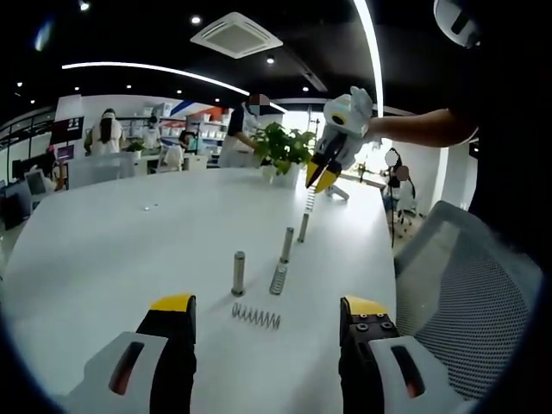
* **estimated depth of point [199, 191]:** 63.9 cm.
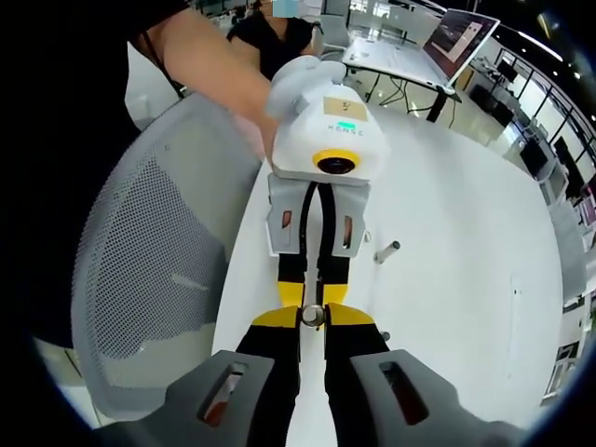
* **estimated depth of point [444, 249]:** 27.5 cm.
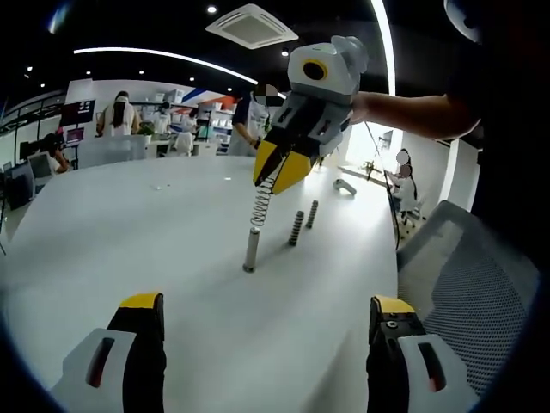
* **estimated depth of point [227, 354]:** 11.3 cm.
